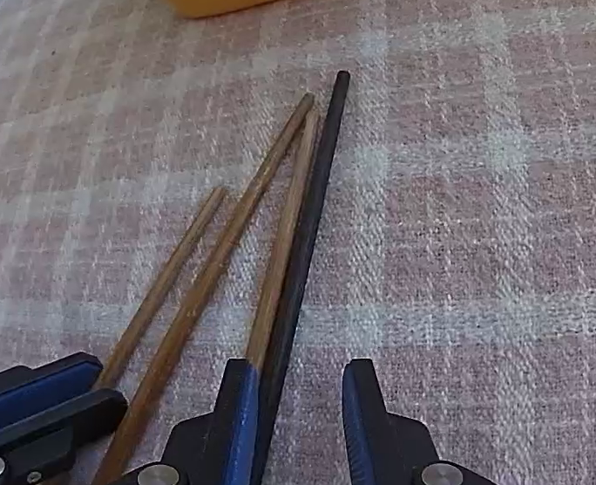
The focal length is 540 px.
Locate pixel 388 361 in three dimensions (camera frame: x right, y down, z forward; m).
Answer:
(0.023, 0.031, 0.135)

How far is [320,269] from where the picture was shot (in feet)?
0.499

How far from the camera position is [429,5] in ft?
0.561

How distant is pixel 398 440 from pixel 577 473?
0.172 feet

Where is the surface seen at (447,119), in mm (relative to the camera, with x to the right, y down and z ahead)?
(45, -37, 153)

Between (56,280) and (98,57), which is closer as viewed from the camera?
(56,280)

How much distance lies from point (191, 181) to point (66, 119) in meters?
0.091

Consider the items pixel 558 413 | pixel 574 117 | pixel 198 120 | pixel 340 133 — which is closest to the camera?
pixel 558 413

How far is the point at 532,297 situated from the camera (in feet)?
0.410

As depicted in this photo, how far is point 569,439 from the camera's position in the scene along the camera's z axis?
10.9 centimetres

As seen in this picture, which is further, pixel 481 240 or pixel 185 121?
pixel 185 121

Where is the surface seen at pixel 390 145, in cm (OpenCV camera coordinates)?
(2.8, -2.9, 15.7)

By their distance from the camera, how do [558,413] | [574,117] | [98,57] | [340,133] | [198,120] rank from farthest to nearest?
[98,57] > [198,120] > [340,133] > [574,117] > [558,413]

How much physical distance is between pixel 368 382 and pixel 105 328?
105mm

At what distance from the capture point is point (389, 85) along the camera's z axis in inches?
6.52

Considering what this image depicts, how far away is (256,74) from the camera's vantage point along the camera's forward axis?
0.619 ft

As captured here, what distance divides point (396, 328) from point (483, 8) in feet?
0.365

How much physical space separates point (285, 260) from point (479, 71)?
0.084 meters

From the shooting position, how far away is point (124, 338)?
170 millimetres

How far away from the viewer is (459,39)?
0.161m

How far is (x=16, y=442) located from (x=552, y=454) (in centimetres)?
14.3

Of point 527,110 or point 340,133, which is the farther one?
point 340,133

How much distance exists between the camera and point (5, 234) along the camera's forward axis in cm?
21.8
